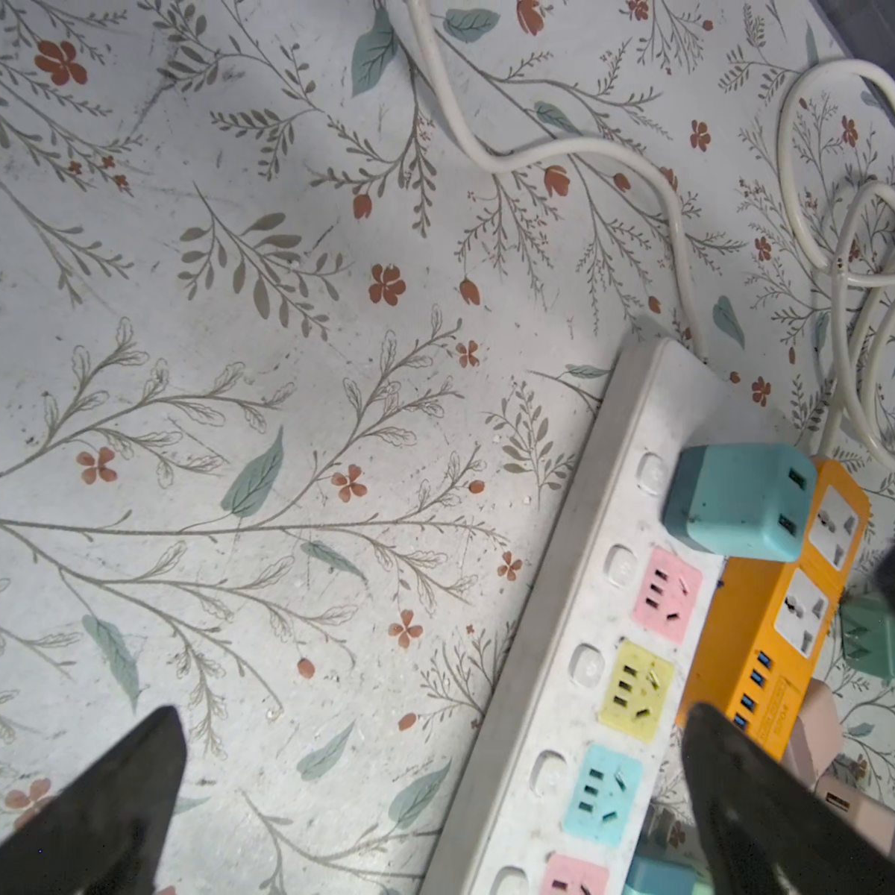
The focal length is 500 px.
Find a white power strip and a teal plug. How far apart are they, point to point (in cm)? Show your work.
White power strip: pixel (558, 781), depth ≈ 20.3 cm
Teal plug: pixel (741, 489), depth ≈ 19.8 cm
Offset in the image plane ≈ 13.2 cm
Depth offset = 20.3 − 19.8 = 0.5 cm
Distance = √(offset in the image plane² + depth offset²) = √(13.2² + 0.5²) = 13.2 cm
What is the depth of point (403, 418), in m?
0.214
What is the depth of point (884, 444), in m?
0.351
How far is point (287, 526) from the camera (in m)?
0.195
